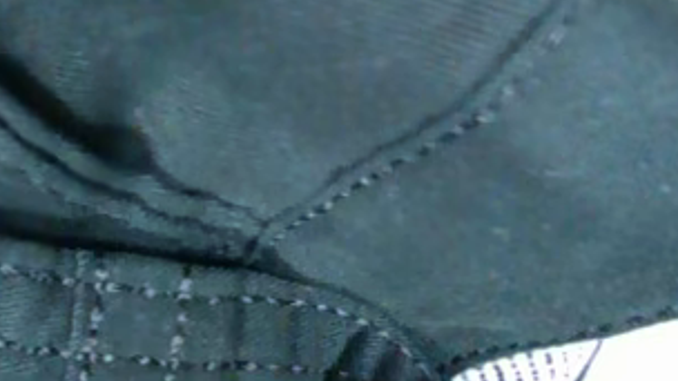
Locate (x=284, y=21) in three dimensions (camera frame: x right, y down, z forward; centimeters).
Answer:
(-0.7, -2.0, 8.4)

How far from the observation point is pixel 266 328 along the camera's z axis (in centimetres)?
10.2

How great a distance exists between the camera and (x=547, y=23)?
0.09 metres

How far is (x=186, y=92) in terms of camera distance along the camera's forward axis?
90 mm

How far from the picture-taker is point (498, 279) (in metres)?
0.11

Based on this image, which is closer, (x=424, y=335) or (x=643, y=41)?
(x=643, y=41)

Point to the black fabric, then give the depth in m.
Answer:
(114, 34), 0.087 m

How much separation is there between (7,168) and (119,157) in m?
0.01

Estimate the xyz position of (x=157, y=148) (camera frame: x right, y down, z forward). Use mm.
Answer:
(-24, -6, 93)

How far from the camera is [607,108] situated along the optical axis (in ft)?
0.29

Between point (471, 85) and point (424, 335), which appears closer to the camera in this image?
point (471, 85)

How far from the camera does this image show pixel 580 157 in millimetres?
92

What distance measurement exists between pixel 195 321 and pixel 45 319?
21 millimetres

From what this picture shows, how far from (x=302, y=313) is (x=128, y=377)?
26 millimetres

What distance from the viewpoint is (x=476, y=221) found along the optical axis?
9.9cm

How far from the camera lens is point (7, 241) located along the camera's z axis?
95 millimetres
